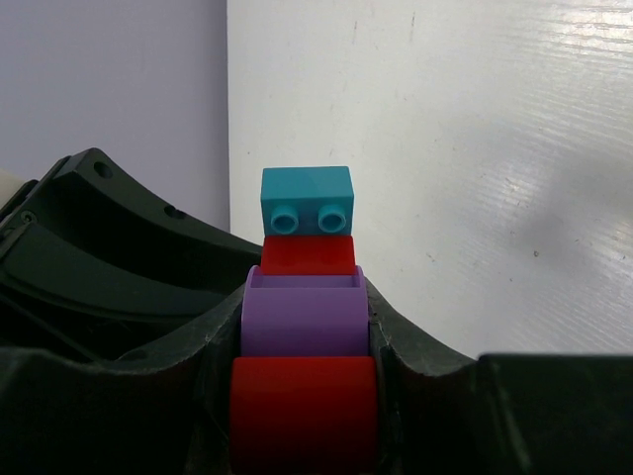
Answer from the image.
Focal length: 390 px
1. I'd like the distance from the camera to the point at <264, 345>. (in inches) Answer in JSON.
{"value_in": 3.9}
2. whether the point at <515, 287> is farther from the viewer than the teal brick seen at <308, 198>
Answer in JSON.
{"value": true}
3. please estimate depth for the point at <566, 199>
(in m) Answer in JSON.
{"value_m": 0.181}
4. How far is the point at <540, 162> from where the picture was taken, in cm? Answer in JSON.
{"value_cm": 18.9}
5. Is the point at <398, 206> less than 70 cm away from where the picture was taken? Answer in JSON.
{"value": true}
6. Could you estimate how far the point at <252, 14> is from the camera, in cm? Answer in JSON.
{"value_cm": 44.6}
